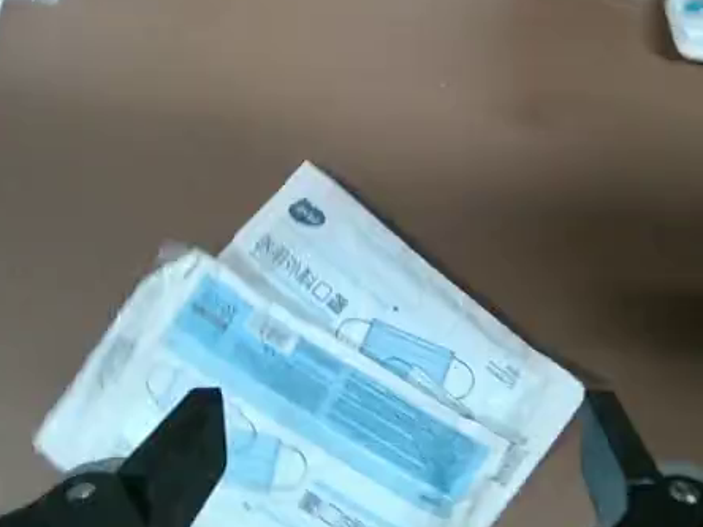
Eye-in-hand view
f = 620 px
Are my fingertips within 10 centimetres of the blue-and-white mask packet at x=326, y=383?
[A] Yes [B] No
[B] No
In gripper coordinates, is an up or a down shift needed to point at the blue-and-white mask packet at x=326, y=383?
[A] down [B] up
[A] down
